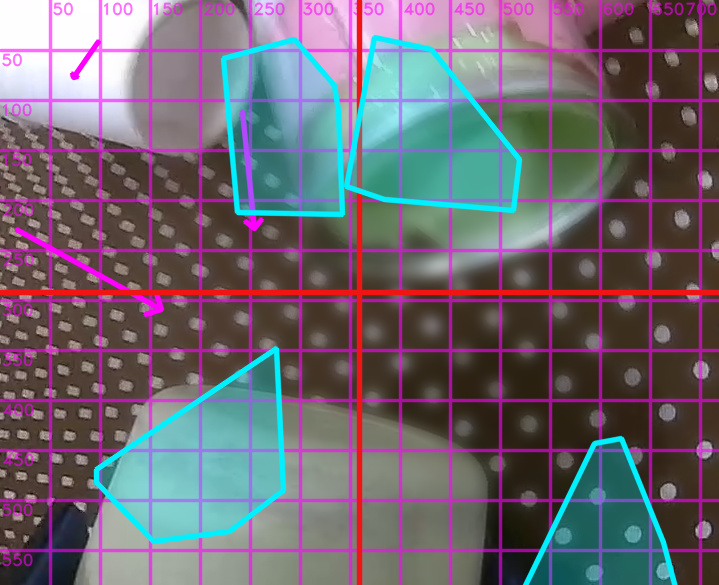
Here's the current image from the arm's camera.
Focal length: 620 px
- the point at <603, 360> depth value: 13 centimeters.
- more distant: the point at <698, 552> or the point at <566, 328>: The point at <566, 328>.
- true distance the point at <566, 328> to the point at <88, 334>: 16 centimeters.
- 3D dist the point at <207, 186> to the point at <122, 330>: 6 centimeters.
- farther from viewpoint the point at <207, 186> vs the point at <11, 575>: The point at <207, 186>.
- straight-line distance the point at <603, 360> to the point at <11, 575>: 12 centimeters.
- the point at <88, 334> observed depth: 21 centimeters.
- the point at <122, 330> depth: 20 centimeters.
